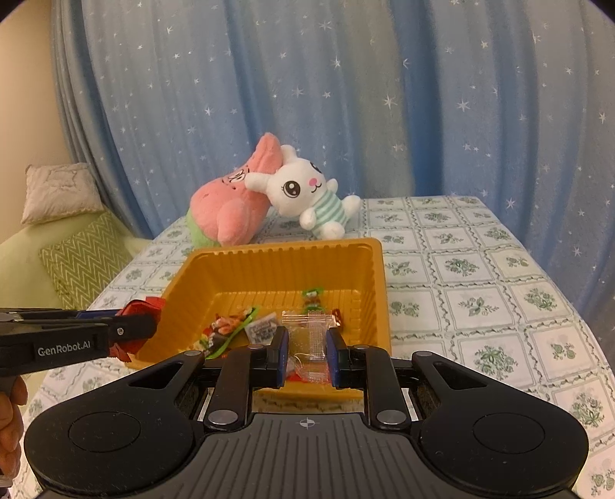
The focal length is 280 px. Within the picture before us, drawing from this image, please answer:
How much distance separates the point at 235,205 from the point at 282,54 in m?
0.472

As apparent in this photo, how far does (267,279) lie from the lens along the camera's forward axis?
40.3 centimetres

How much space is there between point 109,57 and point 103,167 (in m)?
0.535

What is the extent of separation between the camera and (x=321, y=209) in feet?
1.579

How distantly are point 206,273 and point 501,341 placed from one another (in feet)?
1.339

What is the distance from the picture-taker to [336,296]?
381mm

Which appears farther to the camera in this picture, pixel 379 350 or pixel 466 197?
pixel 466 197

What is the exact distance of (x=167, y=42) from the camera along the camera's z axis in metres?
0.648

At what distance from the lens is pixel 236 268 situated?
1.327 ft

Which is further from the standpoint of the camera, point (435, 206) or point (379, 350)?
point (435, 206)

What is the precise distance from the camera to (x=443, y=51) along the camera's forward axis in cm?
46.4

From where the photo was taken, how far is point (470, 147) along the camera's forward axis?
1.868 feet

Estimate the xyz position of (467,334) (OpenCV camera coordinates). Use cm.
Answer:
(18.8, 8.0, 29.2)

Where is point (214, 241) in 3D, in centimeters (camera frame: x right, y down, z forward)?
(-15.4, -4.0, 46.6)

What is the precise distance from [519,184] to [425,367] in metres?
0.765

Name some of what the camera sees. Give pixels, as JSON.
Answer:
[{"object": "clear plastic packet", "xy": [313, 334]}]

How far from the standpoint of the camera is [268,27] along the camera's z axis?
54.8 centimetres

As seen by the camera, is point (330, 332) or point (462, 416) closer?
point (462, 416)
